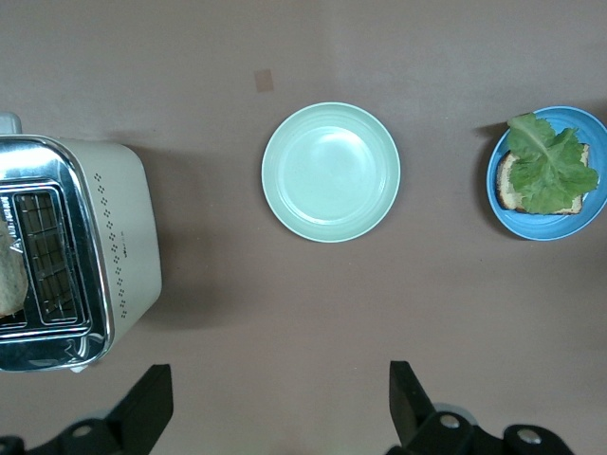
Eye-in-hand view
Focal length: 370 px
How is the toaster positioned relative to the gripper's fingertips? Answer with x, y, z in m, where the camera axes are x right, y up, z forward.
(-0.220, 0.078, 0.201)
